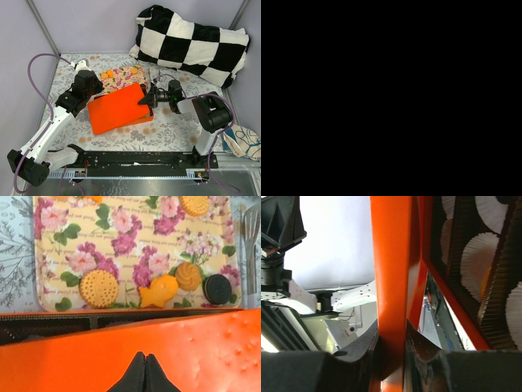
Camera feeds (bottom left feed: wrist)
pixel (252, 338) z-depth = 29.9cm
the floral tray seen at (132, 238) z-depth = 43.7cm
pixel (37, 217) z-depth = 39.2cm
